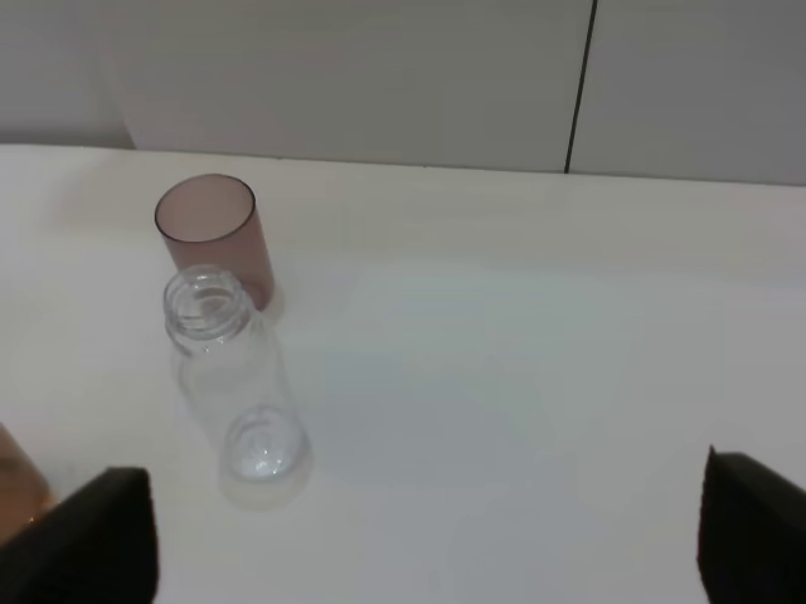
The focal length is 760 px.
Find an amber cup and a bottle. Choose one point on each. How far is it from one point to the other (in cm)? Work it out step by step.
Amber cup: pixel (208, 220), depth ≈ 54.3 cm
Bottle: pixel (228, 371), depth ≈ 41.1 cm
Offset in the image plane ≈ 10.5 cm
Depth offset = 54.3 − 41.1 = 13.2 cm
Distance = √(offset in the image plane² + depth offset²) = √(10.5² + 13.2²) = 16.9 cm
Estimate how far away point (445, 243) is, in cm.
61.8
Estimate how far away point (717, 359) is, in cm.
54.3
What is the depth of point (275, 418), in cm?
45.3
